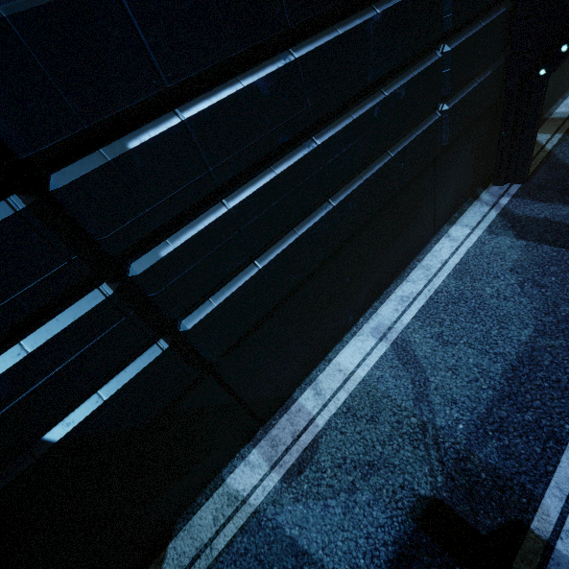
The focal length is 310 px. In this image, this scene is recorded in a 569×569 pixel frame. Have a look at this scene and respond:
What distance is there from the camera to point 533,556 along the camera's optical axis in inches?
138

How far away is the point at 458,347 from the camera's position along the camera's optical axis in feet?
18.1

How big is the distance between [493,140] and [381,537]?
9.20 metres

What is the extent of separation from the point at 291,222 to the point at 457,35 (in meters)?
4.65

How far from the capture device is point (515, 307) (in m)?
5.68

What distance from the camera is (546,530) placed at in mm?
3617

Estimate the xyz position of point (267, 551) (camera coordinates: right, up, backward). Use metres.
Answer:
(-0.24, -3.80, -4.41)

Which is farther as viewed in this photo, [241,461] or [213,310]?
[241,461]

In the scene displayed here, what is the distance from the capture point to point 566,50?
587 centimetres

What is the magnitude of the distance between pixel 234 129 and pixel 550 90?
38.8 feet

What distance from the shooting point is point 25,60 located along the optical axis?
2087 millimetres

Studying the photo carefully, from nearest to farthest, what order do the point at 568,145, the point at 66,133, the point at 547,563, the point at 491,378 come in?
the point at 66,133, the point at 547,563, the point at 491,378, the point at 568,145

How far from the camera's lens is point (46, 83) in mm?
2187

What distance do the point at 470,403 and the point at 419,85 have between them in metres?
5.14

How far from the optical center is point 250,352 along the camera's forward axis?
4.79 meters

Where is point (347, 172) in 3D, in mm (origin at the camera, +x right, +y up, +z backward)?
(931, 1645, -4457)

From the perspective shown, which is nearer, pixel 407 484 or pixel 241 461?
pixel 407 484

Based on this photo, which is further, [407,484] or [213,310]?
[407,484]

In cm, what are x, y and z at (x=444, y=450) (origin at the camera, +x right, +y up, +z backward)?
(239, -247, -451)

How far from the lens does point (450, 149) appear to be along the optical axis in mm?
6613

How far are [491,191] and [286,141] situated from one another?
24.0 ft

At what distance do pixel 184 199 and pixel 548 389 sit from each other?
19.1 ft

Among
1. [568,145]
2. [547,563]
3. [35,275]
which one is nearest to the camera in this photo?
[35,275]
